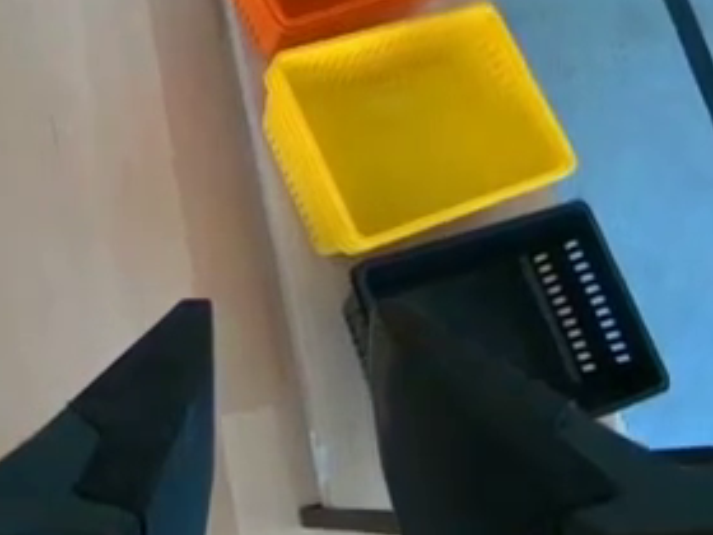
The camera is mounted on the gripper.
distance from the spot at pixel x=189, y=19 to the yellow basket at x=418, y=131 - 0.18 metres.
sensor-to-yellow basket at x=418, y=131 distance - 0.53 metres.
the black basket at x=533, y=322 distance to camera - 0.53 metres.
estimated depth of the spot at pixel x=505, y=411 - 0.08 metres.
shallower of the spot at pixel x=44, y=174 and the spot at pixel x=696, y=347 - The spot at pixel x=44, y=174.
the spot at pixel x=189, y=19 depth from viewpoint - 0.55 metres.
